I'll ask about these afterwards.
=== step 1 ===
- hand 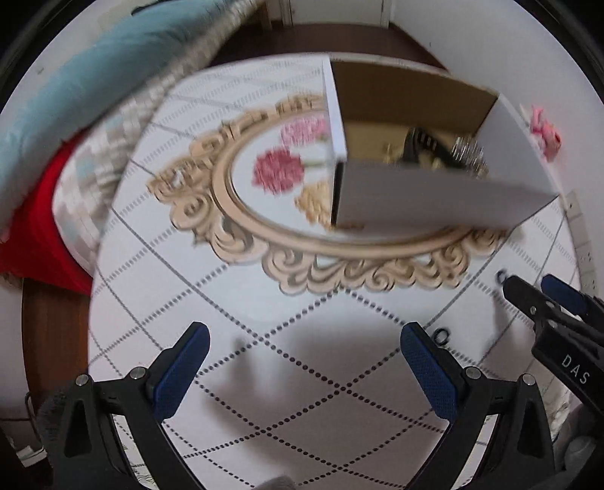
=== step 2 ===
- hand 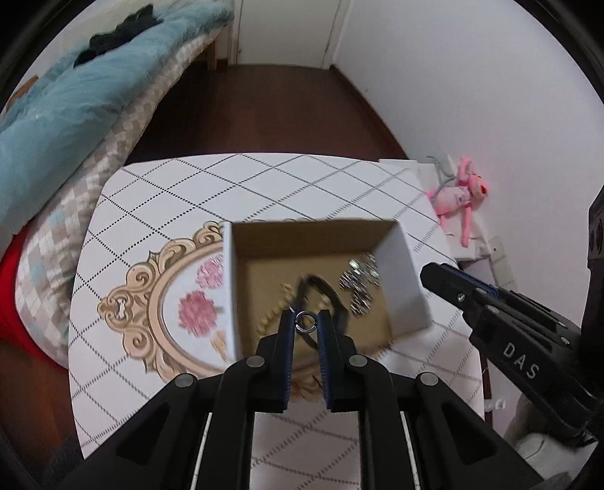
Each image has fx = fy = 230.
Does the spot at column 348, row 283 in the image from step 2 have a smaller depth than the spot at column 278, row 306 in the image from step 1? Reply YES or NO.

NO

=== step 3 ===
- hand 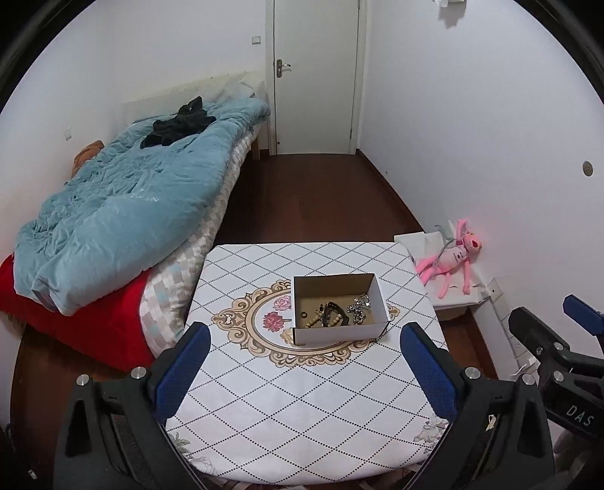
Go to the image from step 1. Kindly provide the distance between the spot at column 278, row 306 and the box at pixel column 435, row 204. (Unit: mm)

120 mm

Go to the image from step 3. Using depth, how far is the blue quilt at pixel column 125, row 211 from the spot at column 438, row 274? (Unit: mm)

1162 mm

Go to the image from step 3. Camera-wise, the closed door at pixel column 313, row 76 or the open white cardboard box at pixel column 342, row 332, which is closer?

the open white cardboard box

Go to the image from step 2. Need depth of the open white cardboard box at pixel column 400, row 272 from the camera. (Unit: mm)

233 mm

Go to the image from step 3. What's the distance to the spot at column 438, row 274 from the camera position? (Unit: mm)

900 mm

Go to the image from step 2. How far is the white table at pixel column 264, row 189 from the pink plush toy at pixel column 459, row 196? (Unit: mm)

696 mm

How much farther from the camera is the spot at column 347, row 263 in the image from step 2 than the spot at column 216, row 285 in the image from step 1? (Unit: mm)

120 mm

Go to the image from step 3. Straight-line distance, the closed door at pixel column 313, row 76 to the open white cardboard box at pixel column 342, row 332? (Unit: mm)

2246 mm

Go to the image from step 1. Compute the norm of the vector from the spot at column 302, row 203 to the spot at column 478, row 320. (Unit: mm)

164 mm

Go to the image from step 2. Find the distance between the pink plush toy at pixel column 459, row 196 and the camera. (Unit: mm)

653 mm

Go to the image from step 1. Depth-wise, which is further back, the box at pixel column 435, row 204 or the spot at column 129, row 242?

the spot at column 129, row 242

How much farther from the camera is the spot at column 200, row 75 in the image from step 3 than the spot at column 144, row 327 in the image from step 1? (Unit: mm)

1365 mm

